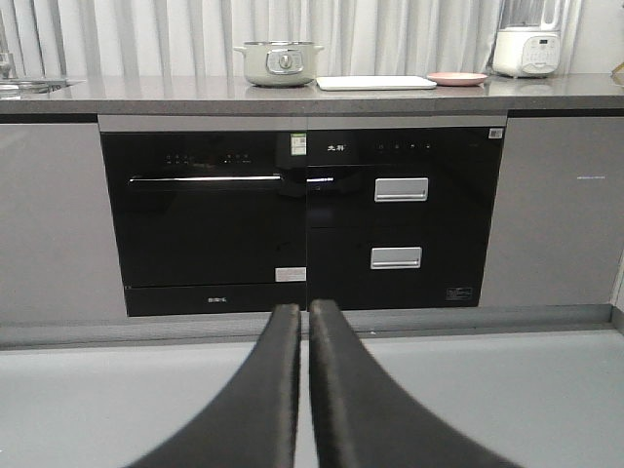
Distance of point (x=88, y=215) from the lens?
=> 1.46 metres
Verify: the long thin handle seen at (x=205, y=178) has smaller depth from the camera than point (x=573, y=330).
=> Yep
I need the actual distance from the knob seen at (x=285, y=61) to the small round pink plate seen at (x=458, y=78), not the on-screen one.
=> 0.57 metres
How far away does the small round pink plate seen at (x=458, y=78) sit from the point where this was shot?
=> 1.60 metres
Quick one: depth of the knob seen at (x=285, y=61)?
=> 1.52 metres
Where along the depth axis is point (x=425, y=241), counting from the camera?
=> 1.56 metres
